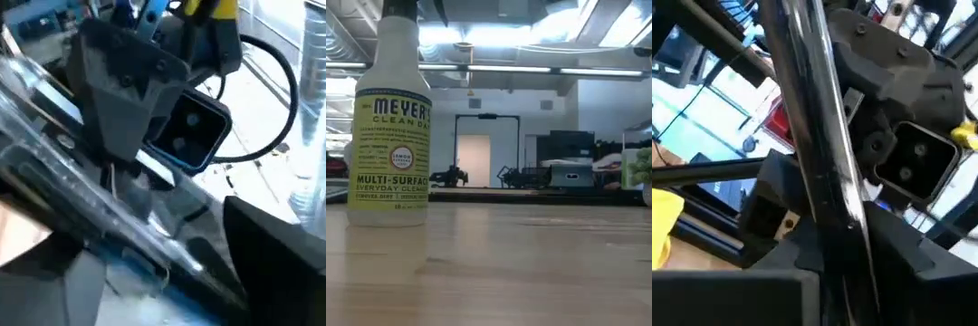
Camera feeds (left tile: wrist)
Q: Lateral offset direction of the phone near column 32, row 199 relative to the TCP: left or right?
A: I'd say left.
